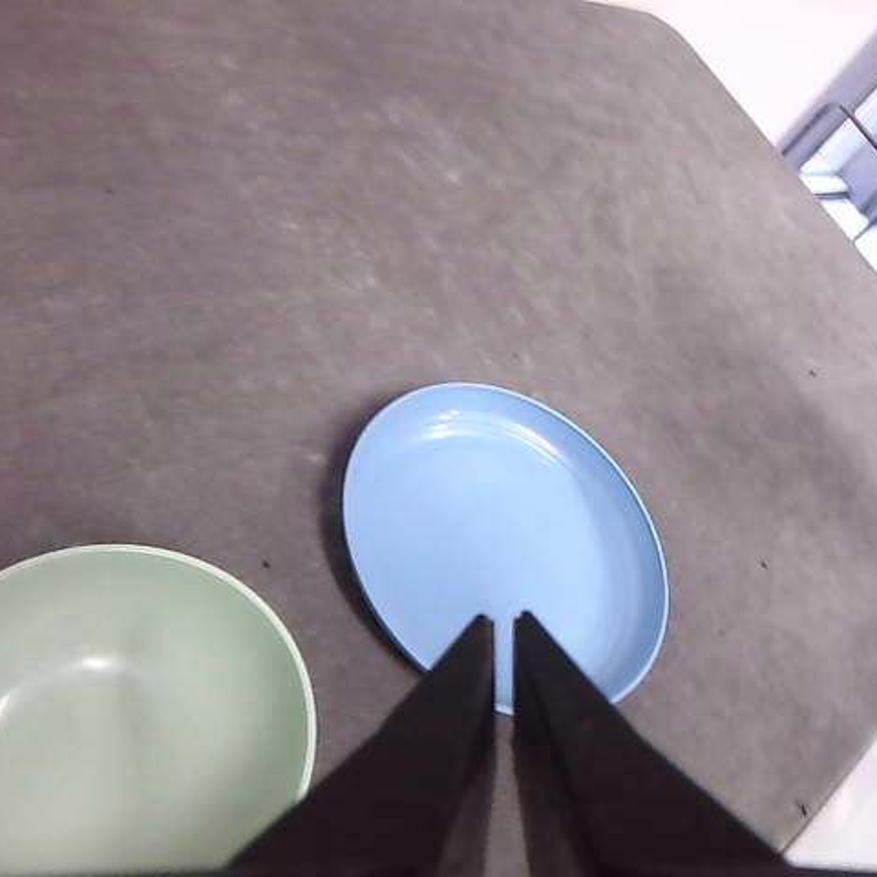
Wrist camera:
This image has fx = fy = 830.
Prompt: Would the gripper be moving away from the blue plate at 485,503 if it shifted to the right? Return a boolean.
Response: true

Prompt: is the green bowl at 112,698 right of my fingertips? Return a boolean.
Response: false

Prompt: Judging by the image, which way, down or up, should the green bowl at 112,698 go to reach the blue plate at 485,503?
Response: up

Prompt: The green bowl at 112,698 doesn't move, so does the blue plate at 485,503 have to travel farther from the camera or closer to the camera to get to it?
Response: closer

